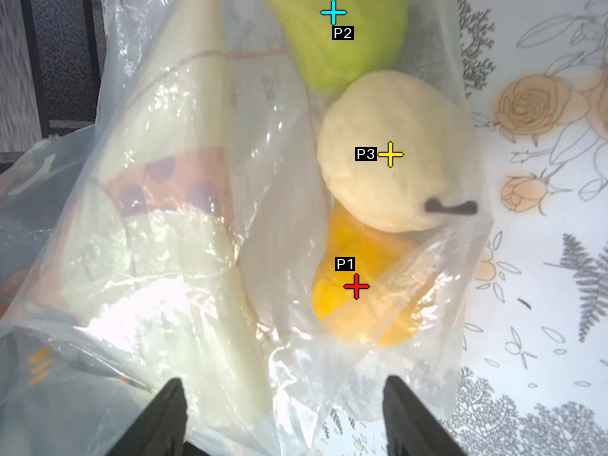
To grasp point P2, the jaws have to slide right.
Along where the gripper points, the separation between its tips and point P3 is 66 mm.
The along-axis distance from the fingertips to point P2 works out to 112 mm.
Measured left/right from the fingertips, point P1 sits 37 mm to the right.
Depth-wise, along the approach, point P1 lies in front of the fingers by 61 mm.
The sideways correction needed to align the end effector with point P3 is 45 mm to the right.
